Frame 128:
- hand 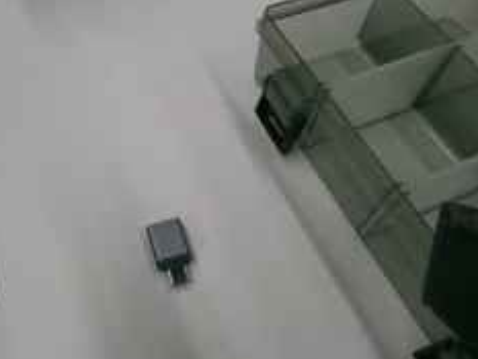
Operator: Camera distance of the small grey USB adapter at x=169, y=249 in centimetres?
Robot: 17.5
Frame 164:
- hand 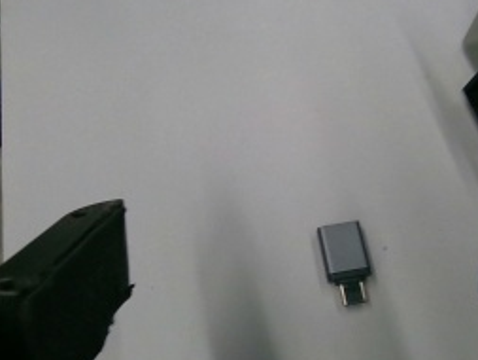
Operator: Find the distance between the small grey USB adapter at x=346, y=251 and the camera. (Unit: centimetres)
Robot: 13.2
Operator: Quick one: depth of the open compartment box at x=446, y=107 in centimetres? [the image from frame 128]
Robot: 21.6
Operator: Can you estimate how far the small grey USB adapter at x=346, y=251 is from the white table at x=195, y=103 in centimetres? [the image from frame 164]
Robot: 8.4
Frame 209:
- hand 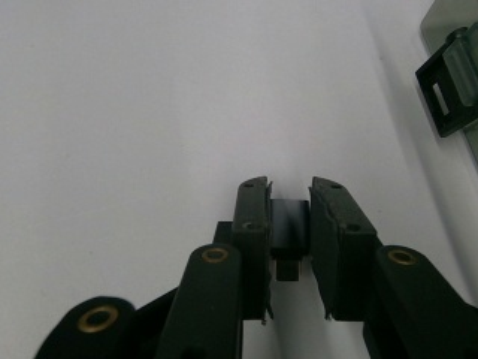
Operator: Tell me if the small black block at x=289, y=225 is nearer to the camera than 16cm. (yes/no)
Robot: Yes
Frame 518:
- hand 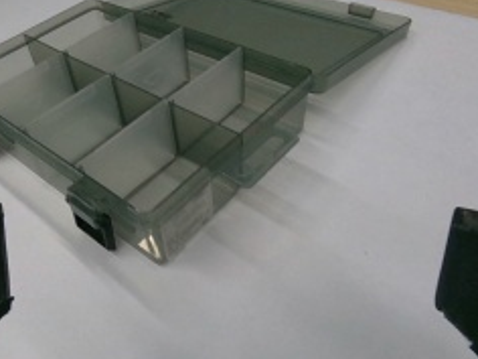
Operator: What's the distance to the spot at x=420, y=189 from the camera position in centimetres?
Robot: 23.8
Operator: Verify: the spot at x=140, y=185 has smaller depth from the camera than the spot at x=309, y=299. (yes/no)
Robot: No
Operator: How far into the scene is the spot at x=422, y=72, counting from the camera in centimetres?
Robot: 31.2
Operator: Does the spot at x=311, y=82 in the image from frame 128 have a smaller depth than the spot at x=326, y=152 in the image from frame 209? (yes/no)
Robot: No
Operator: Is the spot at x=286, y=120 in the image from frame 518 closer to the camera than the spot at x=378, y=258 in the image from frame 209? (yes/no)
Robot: No
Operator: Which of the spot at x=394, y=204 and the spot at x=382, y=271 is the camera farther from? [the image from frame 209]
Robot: spot at x=394, y=204
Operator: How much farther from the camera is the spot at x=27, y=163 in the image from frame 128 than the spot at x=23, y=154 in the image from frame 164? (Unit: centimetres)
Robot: 2.6
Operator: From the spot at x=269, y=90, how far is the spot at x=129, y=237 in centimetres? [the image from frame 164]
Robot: 7.9
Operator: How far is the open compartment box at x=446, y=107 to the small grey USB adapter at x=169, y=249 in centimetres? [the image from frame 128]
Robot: 13.8
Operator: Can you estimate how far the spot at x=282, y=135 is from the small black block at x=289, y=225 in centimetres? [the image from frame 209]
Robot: 4.3
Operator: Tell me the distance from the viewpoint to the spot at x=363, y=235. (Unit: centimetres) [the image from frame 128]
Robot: 19.0
